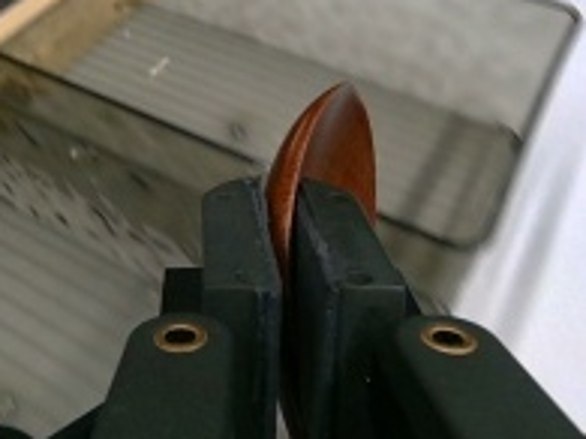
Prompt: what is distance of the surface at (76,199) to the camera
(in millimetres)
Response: 260 millimetres

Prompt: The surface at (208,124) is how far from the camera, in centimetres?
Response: 34.0 centimetres

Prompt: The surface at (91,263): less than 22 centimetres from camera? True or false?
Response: False

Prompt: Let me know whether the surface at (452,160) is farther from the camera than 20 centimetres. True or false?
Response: True

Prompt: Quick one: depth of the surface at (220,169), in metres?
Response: 0.231 metres

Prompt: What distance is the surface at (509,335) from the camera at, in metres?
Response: 0.277 metres

